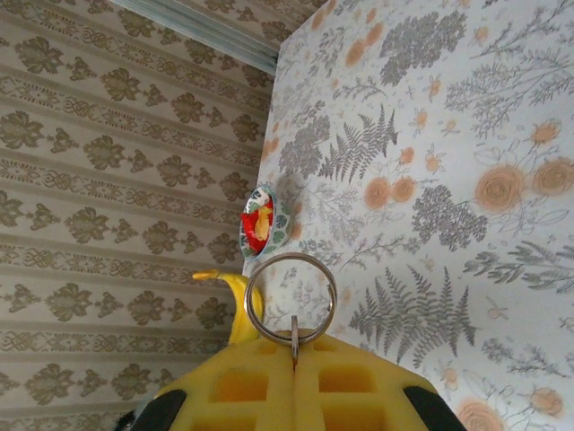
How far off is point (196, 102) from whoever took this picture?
about 76.8 cm

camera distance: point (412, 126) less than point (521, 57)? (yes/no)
no

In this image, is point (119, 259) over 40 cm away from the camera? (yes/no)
yes

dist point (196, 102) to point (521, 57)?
about 62.7 cm

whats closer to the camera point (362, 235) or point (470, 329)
point (470, 329)

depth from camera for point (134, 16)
about 70.8 cm

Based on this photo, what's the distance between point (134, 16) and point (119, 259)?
about 49.3 cm

